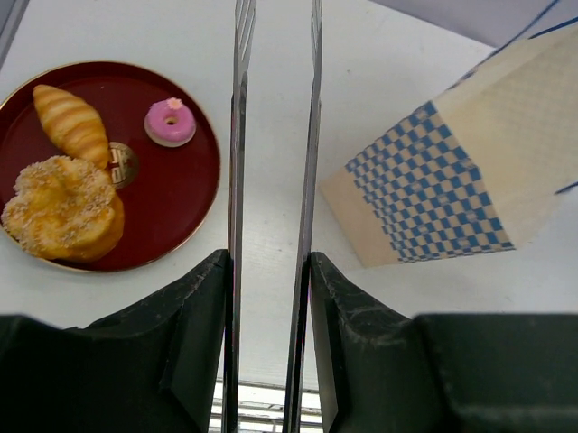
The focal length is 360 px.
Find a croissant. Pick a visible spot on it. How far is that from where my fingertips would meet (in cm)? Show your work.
Where the fingertips would meet: pixel (269, 259), depth ≈ 14.9 cm
Croissant: pixel (71, 122), depth ≈ 45.0 cm
Ahead = object depth - fingertip depth = 45.0 - 14.9 = 30.1 cm
Right of the fingertips ≈ -26.4 cm
Down from the fingertips ≈ -14.2 cm
Straight-line distance = √(ahead² + right² + down²) = √(30.1² + (-26.4)² + (-14.2)²) = 42.5 cm
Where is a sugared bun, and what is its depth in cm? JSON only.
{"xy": [63, 210], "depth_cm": 40.9}
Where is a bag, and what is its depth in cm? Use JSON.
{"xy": [452, 172], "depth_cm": 32.3}
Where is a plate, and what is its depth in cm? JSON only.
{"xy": [172, 207], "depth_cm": 50.5}
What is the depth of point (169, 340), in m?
0.070
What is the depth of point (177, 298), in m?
0.093
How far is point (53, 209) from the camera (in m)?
0.409
